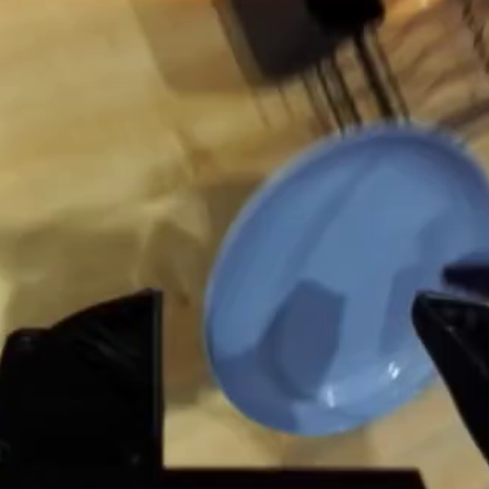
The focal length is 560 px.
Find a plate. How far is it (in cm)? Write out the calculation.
Location: (350, 277)
Endpoints: (264, 424), (425, 129)
Apparent span = sqrt((425 - 264)^2 + (424 - 129)^2) = 336 px
Actual span ≈ 17.3 cm
Distance = focal length * actual span / apparent span = 560 * 17.3 / 336 = 28.8 cm
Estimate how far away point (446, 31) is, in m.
0.540
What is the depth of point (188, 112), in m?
0.463
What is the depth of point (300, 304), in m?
0.301
